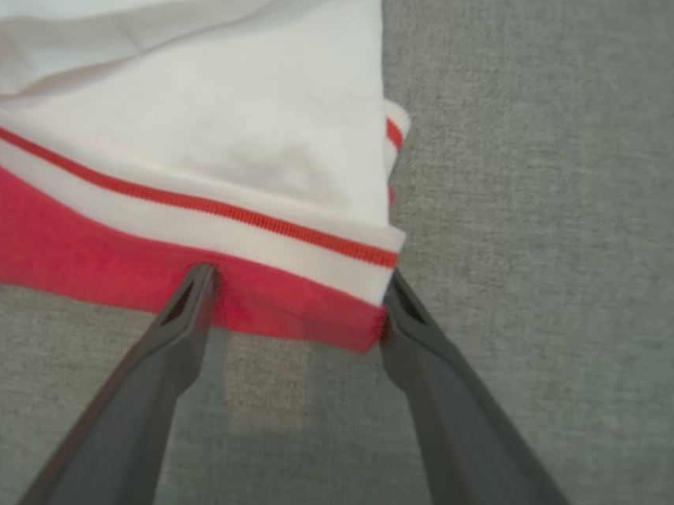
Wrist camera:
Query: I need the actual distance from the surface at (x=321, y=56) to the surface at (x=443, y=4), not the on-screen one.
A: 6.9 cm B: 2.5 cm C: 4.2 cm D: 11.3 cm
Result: C
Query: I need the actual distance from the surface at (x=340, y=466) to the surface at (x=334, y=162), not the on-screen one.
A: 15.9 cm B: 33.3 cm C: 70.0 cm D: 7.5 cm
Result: D
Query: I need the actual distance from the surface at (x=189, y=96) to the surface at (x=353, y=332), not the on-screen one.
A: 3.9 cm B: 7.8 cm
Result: B
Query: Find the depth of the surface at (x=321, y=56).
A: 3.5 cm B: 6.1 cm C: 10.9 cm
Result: C
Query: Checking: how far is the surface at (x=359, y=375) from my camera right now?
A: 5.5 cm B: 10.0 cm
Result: B
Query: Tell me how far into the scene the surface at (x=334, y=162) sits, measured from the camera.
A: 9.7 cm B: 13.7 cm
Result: A
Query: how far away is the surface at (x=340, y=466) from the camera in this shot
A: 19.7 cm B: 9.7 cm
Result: B
